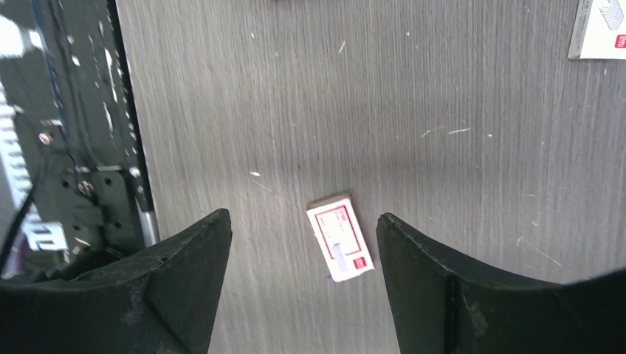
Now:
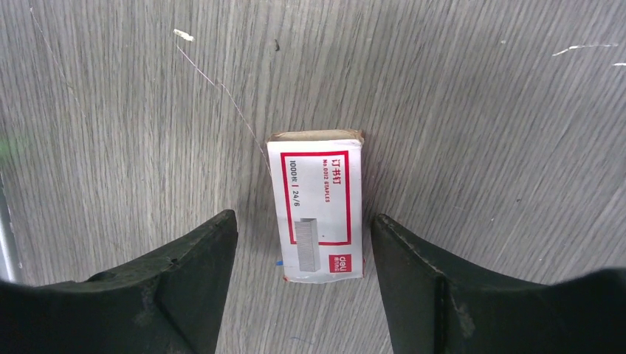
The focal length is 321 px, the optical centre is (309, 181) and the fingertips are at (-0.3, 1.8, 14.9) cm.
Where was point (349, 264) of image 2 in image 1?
[364, 262]
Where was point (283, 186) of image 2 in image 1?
[319, 230]
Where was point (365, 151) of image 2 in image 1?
[354, 202]
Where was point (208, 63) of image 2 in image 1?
[268, 183]
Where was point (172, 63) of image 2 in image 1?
[251, 188]
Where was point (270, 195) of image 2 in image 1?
[314, 238]
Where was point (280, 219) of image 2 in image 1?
[322, 248]
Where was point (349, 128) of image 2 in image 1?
[343, 193]
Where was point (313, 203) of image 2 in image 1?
[336, 234]
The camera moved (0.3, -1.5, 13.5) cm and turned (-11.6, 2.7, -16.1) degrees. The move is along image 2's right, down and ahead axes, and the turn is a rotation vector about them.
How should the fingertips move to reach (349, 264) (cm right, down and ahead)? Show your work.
Same point in image 1: (364, 262)
Lens distortion: small
Corrected for the turn = (364, 262) rotated by (11.6, -2.7, 16.1) degrees = (332, 205)
Disparity in y = 205 − 264 = -59 px
Pixels from centre = 205 − 181 = 24 px
Depth = (focal length × move down − pixels from centre × move ahead) ÷ disparity = (321 × (-1.5) − 24 × 13.5) ÷ (-59) = (-481.5 − 324) ÷ (-59) = -805.5 ÷ (-59) = 13.7 cm
Right of the camera = (x − centre x) × depth ÷ focal length = (349 − 309) × 13.7 ÷ 321 = 1.7 cm
Down from the camera = (y − centre y) × depth ÷ focal length = (264 − 181) × 13.7 ÷ 321 = 3.5 cm
Offset = (right, down, depth) − fingertips = (1.7, 3.5, 13.7) − (-0.3, 1.8, 14.9) = (2.0, 1.7, -1.2) cm
If I closed now, would that point be between the fingertips? maybe
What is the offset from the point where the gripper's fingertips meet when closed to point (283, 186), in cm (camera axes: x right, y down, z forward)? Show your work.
Same point in image 1: (319, 230)
Lens distortion: small, but the shift is too small to rely on once the turn is undone
Estimated depth ≈ 13.0 cm
Right of the camera = (x − centre x) × depth ÷ focal length = (283 − 309) × 13.0 ÷ 321 = -1.1 cm
Down from the camera = (y − centre y) × depth ÷ focal length = (186 − 181) × 13.0 ÷ 321 = 0.2 cm
Offset = (right, down, depth) − fingertips = (-1.1, 0.2, 13.0) − (-0.3, 1.8, 14.9) = (-0.8, -1.6, -1.9) cm
If I closed now, would that point be between the fingertips? no
